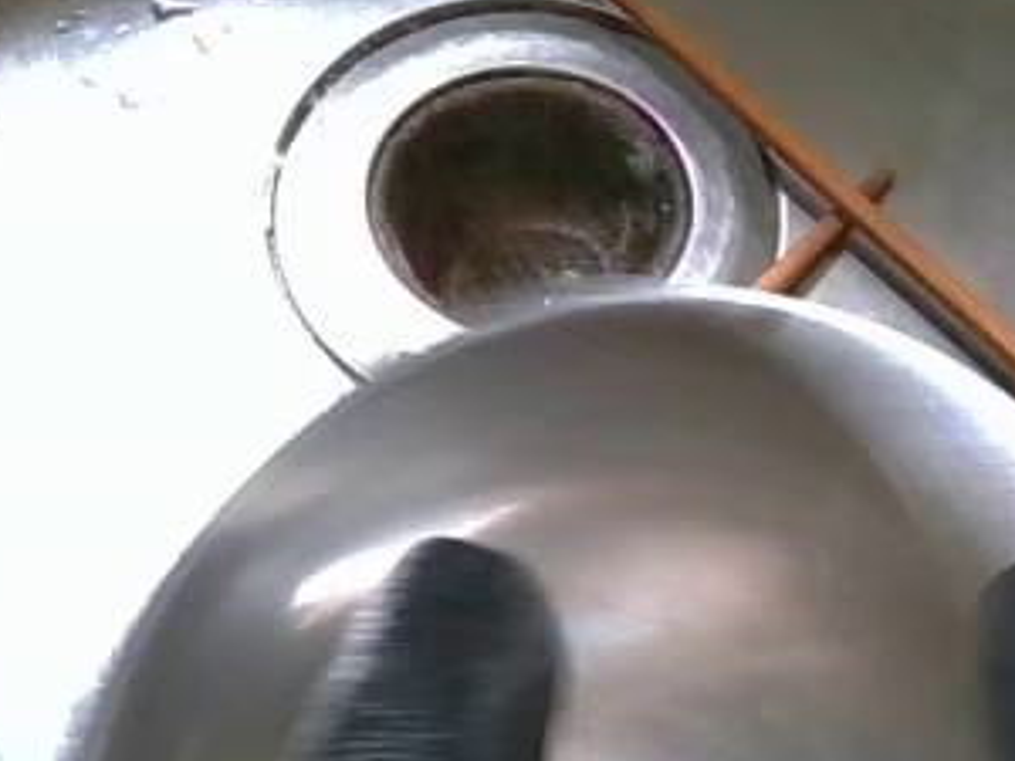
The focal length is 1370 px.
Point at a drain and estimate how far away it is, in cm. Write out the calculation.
Pixel: (522, 187)
Endpoints: (372, 220), (676, 153)
Span in the image = sqrt((676 - 372)^2 + (220 - 153)^2) = 311 px
Physical span ≈ 6.4 cm
Depth = focal length * physical span / span in the image = 1370 * 6.4 / 311 = 28.2 cm
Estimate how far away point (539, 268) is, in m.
0.28
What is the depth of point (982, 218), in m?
0.28
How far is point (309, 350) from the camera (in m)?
0.26
